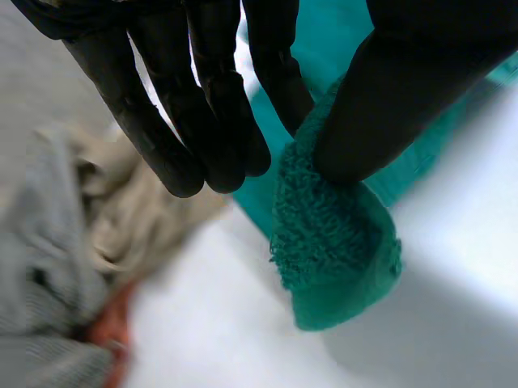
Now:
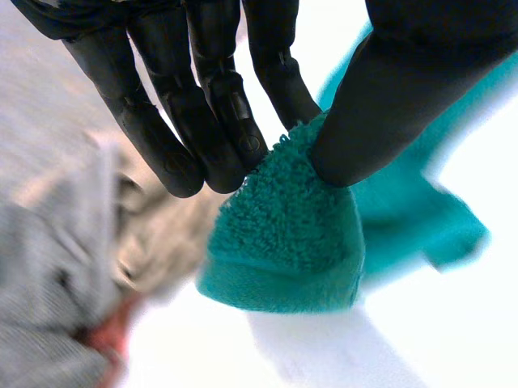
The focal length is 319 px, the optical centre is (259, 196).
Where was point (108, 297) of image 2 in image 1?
[97, 290]
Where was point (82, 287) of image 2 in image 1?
[66, 284]
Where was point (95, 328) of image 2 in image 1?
[92, 324]
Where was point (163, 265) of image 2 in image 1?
[143, 241]
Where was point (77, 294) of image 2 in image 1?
[61, 292]
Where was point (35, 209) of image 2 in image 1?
[3, 224]
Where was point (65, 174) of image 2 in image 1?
[25, 180]
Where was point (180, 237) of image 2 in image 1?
[154, 210]
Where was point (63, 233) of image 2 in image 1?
[35, 238]
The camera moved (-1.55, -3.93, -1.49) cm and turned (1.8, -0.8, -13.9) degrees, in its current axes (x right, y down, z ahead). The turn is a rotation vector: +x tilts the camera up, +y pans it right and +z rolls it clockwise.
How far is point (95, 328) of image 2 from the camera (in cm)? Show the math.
Same point in image 1: (92, 324)
Lens distortion: small
Without the rotation = (92, 324) rotated by (-1.8, 0.8, 13.9) degrees = (69, 291)
Parallax in y = 291 − 328 = -37 px
Pixels from centre = 291 − 196 = 95 px
Depth = (focal length × move down − pixels from centre × move ahead) / parallax = (319 × (-3.93) − 95 × (-1.49)) / (-37) = (-1253.67 − (-141.55)) / (-37) = -1112.12 / (-37) = 30.1 cm
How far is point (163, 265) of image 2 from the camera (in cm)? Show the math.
Same point in image 1: (143, 241)
Lens distortion: small
Without the rotation = (143, 241) rotated by (-1.8, 0.8, 13.9) degrees = (139, 222)
Parallax in y = 222 − 265 = -43 px
Pixels from centre = 222 − 196 = 26 px
Depth = (focal length × move down − pixels from centre × move ahead) / parallax = (319 × (-3.93) − 26 × (-1.49)) / (-43) = (-1253.67 − (-38.74)) / (-43) = -1214.93 / (-43) = 28.3 cm
